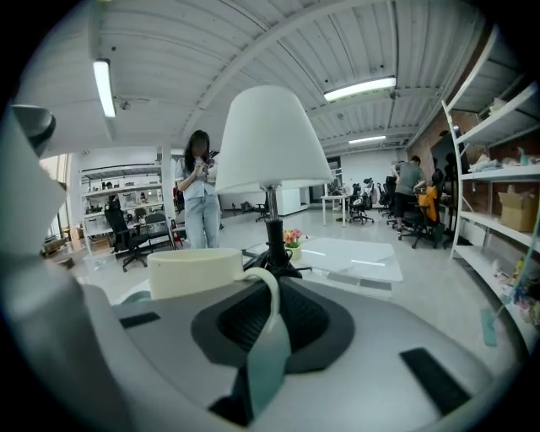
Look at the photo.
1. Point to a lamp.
270,139
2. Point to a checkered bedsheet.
I can't tell, because I don't see any checkered bedsheet.
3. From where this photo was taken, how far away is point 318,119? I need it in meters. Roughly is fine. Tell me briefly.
3.0 m from the camera.
